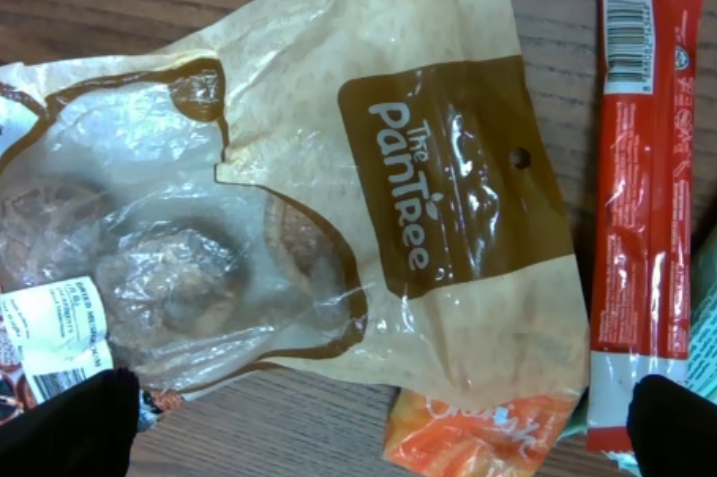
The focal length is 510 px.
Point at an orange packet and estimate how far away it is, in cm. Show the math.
Pixel: (477, 450)
Opposite edges: (386, 441), (552, 447)
Span in the image = sqrt((552 - 386)^2 + (447 - 441)^2) = 166 px
True span ≈ 5.8 cm
Distance = focal length * true span / span in the image = 510 * 5.8 / 166 = 17.8 cm
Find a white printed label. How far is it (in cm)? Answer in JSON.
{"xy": [52, 313], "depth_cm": 17.6}
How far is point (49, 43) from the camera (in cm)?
18.9
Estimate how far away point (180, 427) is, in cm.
21.9
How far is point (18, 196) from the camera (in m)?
0.179
